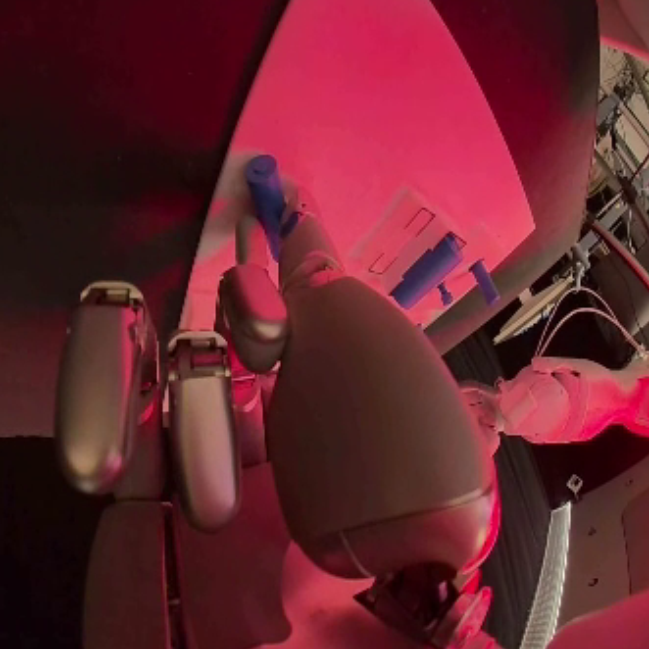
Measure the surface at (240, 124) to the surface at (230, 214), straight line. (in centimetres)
Roughly 3.8 cm.
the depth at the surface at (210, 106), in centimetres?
Its depth is about 7.8 cm.
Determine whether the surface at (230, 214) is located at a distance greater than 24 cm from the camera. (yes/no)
no
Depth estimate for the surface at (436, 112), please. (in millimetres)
Approximately 113 mm.
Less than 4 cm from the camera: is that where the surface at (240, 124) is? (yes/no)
no
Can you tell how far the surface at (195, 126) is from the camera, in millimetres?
81 mm from the camera.
